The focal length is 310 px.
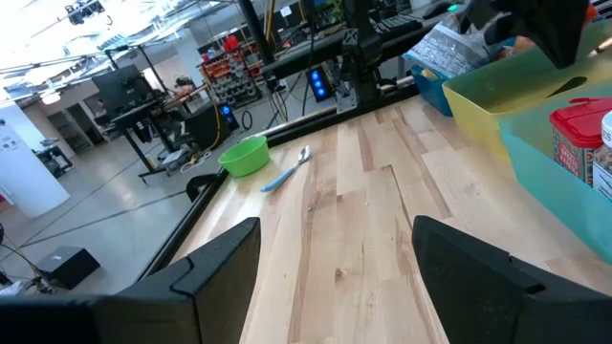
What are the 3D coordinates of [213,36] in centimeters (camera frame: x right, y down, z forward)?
(-150.1, -218.6, 485.9)

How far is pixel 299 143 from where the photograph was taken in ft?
2.431

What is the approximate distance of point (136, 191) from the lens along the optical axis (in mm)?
4310

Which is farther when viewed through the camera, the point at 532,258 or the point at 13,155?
the point at 13,155

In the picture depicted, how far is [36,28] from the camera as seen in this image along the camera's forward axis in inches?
175.85

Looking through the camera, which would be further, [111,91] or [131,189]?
[131,189]

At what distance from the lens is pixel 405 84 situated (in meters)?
0.745

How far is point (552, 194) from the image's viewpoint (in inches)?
10.47

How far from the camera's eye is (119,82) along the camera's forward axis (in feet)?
11.930

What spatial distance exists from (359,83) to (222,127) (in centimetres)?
415.5

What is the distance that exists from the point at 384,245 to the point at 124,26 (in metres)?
5.709

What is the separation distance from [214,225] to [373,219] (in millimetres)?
297

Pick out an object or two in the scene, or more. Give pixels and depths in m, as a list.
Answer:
- green bowl (243,156): 0.681 m

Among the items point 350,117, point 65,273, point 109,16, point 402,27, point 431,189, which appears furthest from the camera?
point 109,16

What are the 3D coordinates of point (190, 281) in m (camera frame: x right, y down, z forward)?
(-0.024, 0.022, 0.063)

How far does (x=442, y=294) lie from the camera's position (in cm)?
8.8

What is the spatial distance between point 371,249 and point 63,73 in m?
6.068

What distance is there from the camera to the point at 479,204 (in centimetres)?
32.8
